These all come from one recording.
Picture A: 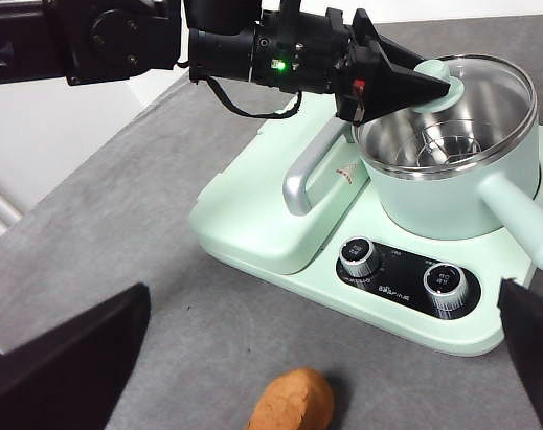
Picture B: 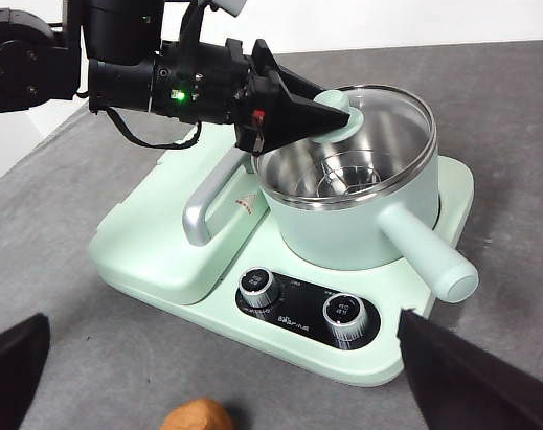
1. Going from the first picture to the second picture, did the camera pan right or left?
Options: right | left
right
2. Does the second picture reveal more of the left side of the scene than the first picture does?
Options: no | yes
no
